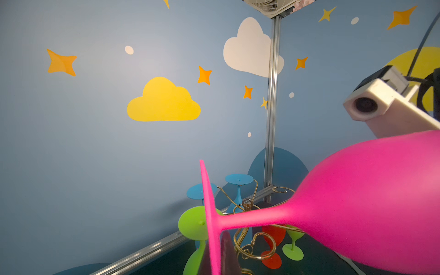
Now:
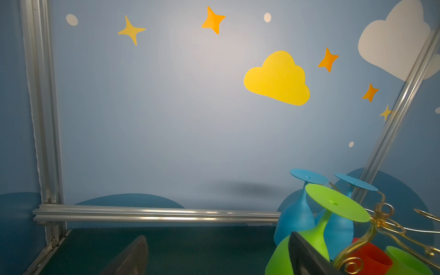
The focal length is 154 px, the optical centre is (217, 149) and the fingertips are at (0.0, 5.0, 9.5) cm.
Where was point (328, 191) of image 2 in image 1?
[200, 211]
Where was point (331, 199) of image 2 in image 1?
[201, 219]
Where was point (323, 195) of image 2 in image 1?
[193, 219]
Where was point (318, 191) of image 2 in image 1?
[187, 219]
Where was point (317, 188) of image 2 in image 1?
[188, 216]
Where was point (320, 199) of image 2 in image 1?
[188, 226]
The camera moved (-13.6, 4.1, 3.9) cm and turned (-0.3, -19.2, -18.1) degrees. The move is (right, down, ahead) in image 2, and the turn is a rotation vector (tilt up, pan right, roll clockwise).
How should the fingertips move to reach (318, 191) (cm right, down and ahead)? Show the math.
In image 1: (187, 219)
Lens distortion: small
Without the rotation = (187, 219) rotated by (0.3, 19.2, 18.1) degrees = (219, 212)
Shift in x = 219 - 318 = -99 px
Pixels from centre = 219 - 217 = 2 px
Depth = (focal length · move right - pixels from centre · move ahead) / shift = (154 · (-13.6) - 2 · 3.9) / (-99) = (-2094.4 - 7.8) / (-99) = -2102.2 / (-99) = 21.2 cm
Right of the camera ≈ 14.0 cm
Down from the camera ≈ 5.4 cm
Offset = (right, down, depth) - fingertips = (14.0, 5.4, 21.2) - (0.0, 5.0, 9.5) = (14.0, 0.4, 11.7) cm
If I closed now, would that point be between the fingertips? no
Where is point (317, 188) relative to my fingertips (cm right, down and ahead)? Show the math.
In image 1: (188, 216)
Lens distortion: small
Without the rotation = (188, 216) rotated by (0.3, 19.2, 18.1) degrees = (220, 209)
Shift in x = 220 - 317 = -97 px
Pixels from centre = 220 - 217 = 3 px
Depth = (focal length · move right - pixels from centre · move ahead) / shift = (154 · (-13.6) - 3 · 3.9) / (-97) = (-2094.4 - 11.7) / (-97) = -2106.1 / (-97) = 21.7 cm
Right of the camera ≈ 14.1 cm
Down from the camera ≈ 5.1 cm
Offset = (right, down, depth) - fingertips = (14.1, 5.1, 21.7) - (0.0, 5.0, 9.5) = (14.1, 0.1, 12.2) cm
If I closed now, would that point be between the fingertips? no
